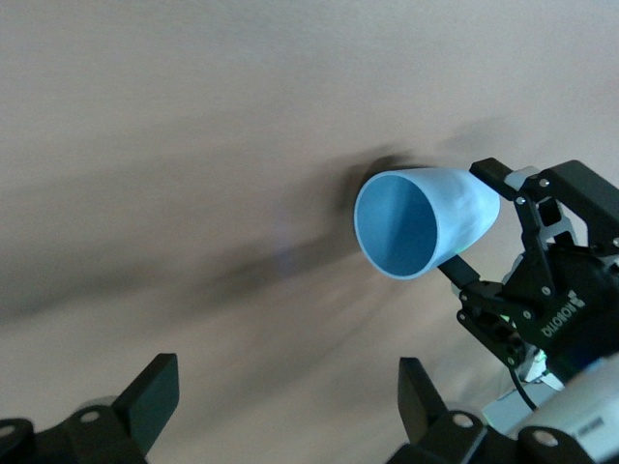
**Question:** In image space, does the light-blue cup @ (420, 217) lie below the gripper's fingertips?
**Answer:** No.

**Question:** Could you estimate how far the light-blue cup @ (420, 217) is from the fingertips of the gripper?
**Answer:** About 0.190 m.

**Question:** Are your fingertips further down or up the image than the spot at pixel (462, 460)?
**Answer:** Up.

